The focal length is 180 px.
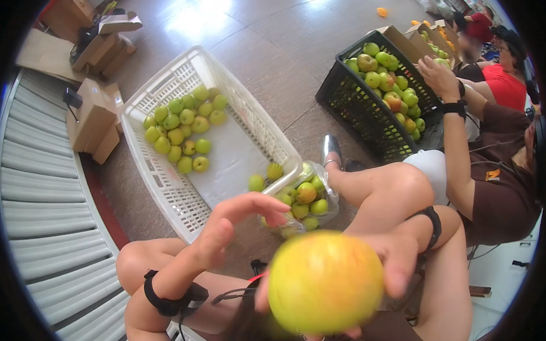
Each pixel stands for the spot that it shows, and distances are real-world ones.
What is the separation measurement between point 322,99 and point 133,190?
964mm

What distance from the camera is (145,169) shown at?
42.1cm

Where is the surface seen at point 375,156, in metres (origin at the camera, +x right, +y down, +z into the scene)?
(0.449, -0.055, 0.702)

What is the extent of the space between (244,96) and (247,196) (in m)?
0.350

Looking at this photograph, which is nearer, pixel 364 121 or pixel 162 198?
pixel 162 198

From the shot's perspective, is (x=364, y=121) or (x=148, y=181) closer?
(x=148, y=181)

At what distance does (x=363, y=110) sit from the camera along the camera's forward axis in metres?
0.564

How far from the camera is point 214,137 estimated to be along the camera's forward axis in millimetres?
680

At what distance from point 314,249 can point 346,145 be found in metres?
0.725

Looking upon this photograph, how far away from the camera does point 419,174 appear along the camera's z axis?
21.5cm

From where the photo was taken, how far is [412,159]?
1.149 feet

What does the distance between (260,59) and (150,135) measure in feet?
1.960

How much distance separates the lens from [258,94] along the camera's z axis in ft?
2.402

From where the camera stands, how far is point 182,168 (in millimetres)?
644

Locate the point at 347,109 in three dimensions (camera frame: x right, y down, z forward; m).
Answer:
(0.294, -0.236, 0.641)

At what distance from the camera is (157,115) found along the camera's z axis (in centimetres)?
54.3

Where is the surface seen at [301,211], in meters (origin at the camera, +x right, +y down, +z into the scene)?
(0.098, 0.140, 0.602)

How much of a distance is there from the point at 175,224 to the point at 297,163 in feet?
1.147

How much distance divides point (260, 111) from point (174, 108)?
370mm

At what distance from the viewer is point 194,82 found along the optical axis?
603 millimetres
